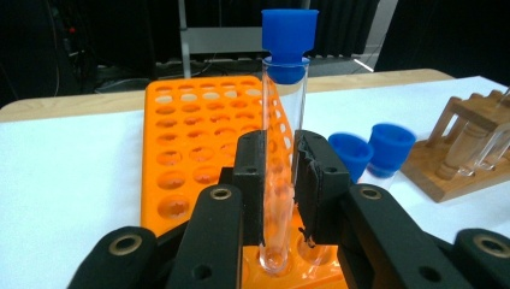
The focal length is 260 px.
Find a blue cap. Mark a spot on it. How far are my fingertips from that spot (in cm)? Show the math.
Where the fingertips would meet: pixel (279, 159), depth ≈ 11.2 cm
Blue cap: pixel (392, 141), depth ≈ 10.0 cm
Forward = object depth − fingertip depth = 10.0 − 11.2 = -1.2 cm
Right of the fingertips ≈ 4.3 cm
Down from the fingertips ≈ -0.8 cm
Total distance = √(forward² + right² + down²) = √((-1.2)² + 4.3² + (-0.8)²) = 4.5 cm
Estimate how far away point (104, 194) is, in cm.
21.4
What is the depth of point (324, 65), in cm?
227.7
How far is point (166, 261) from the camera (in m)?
0.07
